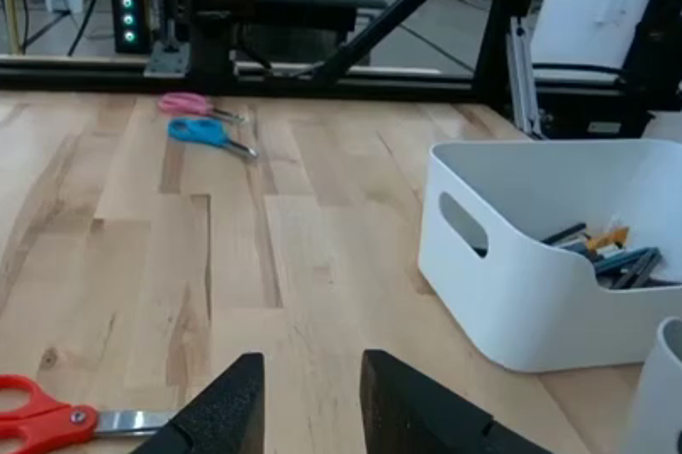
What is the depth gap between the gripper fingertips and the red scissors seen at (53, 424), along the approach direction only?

Approximately 10.6cm.

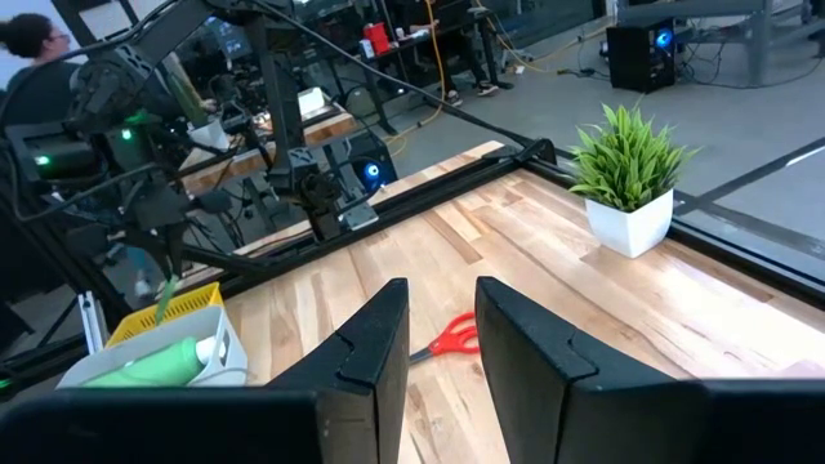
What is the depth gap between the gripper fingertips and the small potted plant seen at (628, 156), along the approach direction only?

Approximately 33.8cm.

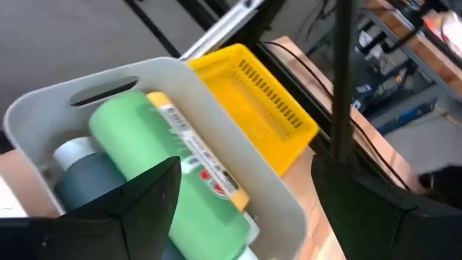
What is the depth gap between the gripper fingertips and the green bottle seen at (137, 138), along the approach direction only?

Approximately 5.0cm.

